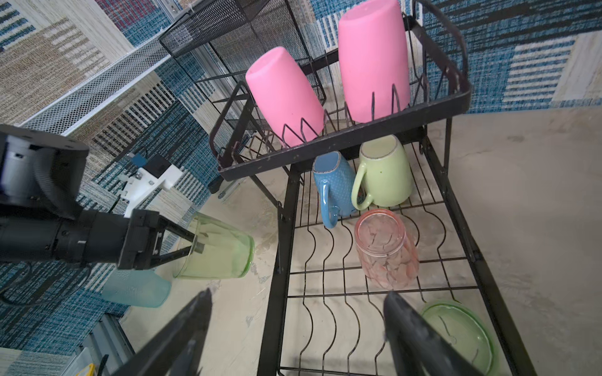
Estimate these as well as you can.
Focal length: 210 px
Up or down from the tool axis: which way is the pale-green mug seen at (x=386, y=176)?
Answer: down
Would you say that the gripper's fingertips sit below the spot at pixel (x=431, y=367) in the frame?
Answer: no
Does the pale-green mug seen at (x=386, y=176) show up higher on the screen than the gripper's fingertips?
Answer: yes
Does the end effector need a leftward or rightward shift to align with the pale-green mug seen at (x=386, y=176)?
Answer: right
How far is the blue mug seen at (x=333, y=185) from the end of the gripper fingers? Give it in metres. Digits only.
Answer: 0.281
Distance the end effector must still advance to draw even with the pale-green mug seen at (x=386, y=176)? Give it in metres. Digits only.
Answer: 0.247
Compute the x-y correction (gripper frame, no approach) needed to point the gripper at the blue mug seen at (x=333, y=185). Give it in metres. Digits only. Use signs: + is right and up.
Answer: (0.058, -0.074)
